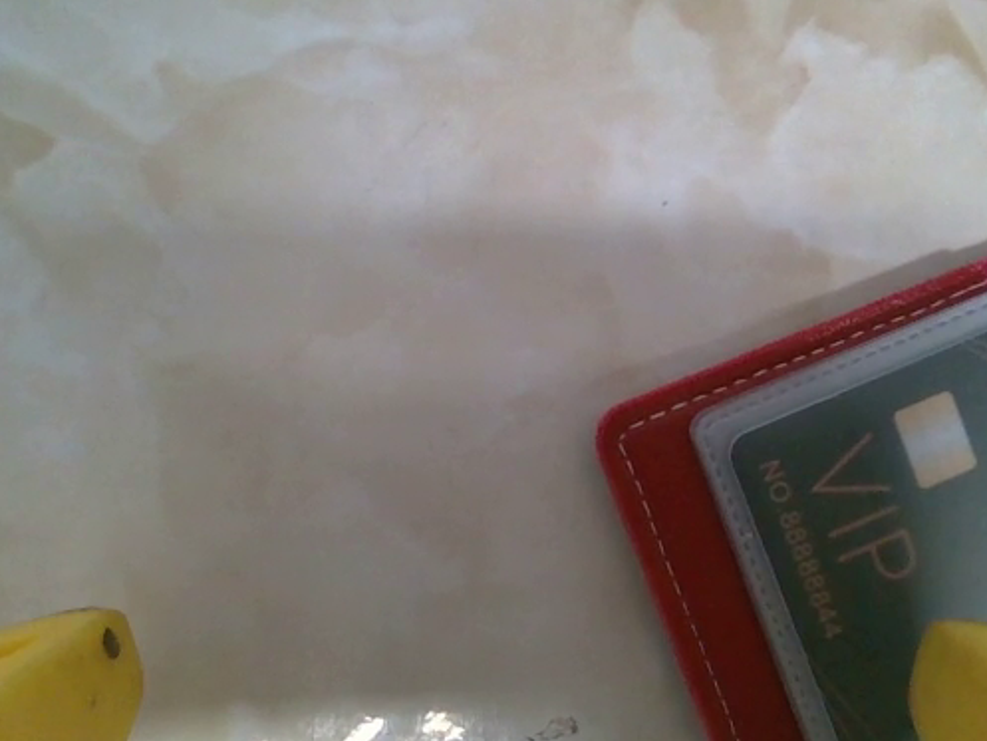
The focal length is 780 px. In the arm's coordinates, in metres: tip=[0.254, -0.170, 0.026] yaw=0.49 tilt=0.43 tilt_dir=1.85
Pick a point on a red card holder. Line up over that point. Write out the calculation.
Red card holder: pixel (648, 453)
Going straight down, the gripper lands at: (515, 612)
Gap right in the picture ≈ 0.018 m
Gap up in the picture ≈ 0.022 m
Picture right, in the arm's axes = (cos(yaw), sin(yaw)) = (cos(0.49), sin(0.49)) = (0.882, 0.471)
Picture up, in the arm's axes = (-sin(yaw), cos(yaw)) = (-0.471, 0.882)
Move = gap right * picture right + gap up * picture up = 0.018 * (0.882, 0.471) + 0.022 * (-0.471, 0.882) = (0.006, 0.028) m
Goal = tip + move = (0.254, -0.170) + (0.006, 0.028) = (0.260, -0.142) m
Distance to move = sqrt(0.006^2 + 0.028^2) = 0.029 m
Lined up before the move (within 0.02 m)? 0.029 >= 0.02, so no
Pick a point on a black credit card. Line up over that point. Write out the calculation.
Black credit card: pixel (980, 483)
Going straight down, the gripper lands at: (515, 612)
Gap right in the picture ≈ 0.061 m
Gap up in the picture ≈ 0.019 m
Picture right, in the arm's axes = (cos(yaw), sin(yaw)) = (cos(0.49), sin(0.49)) = (0.882, 0.471)
Picture up, in the arm's axes = (-sin(yaw), cos(yaw)) = (-0.471, 0.882)
Move = gap right * picture right + gap up * picture up = 0.061 * (0.882, 0.471) + 0.019 * (-0.471, 0.882) = (0.045, 0.045) m
Goal = tip + move = (0.254, -0.170) + (0.045, 0.045) = (0.299, -0.125) m
Distance to move = sqrt(0.045^2 + 0.045^2) = 0.064 m
Lined up before the move (within 0.02 m)? 0.064 >= 0.02, so no
